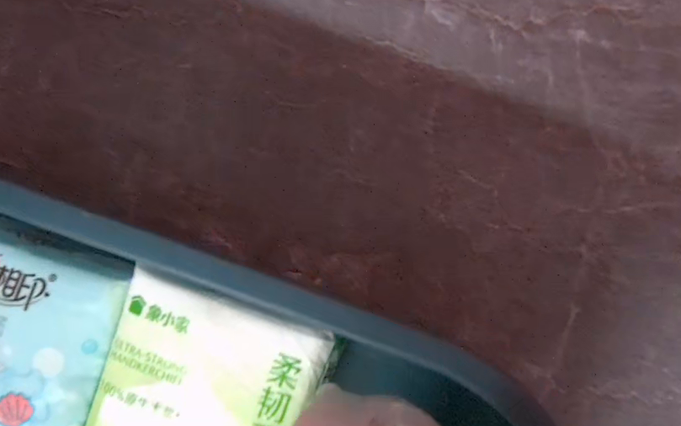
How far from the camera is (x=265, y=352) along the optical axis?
0.481ft

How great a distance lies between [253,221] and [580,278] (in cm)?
10.0

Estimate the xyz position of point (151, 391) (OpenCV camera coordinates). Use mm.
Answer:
(-44, 41, 150)

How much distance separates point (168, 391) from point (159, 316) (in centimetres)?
1.7

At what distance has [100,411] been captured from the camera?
0.153 meters

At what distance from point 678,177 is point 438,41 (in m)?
0.082

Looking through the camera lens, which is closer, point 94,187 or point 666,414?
point 666,414

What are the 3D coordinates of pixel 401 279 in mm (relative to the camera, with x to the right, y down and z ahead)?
(20, 19, 171)

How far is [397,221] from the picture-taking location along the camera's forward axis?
0.171 meters

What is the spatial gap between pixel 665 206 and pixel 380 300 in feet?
0.296

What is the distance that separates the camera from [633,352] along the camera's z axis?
0.158 meters

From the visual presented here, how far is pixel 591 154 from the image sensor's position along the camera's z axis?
16.1 cm

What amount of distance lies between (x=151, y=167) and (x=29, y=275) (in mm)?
43

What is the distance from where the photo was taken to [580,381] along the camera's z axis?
6.32 inches

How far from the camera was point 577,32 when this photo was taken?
16.2 cm

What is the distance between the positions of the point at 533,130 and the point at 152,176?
4.56 inches

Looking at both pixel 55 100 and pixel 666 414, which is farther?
pixel 55 100

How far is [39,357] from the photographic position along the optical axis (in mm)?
157

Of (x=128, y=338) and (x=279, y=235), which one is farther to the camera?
(x=279, y=235)

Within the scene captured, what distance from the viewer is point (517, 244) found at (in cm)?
16.5

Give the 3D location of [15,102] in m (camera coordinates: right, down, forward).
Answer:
(-0.095, -0.031, 0.194)
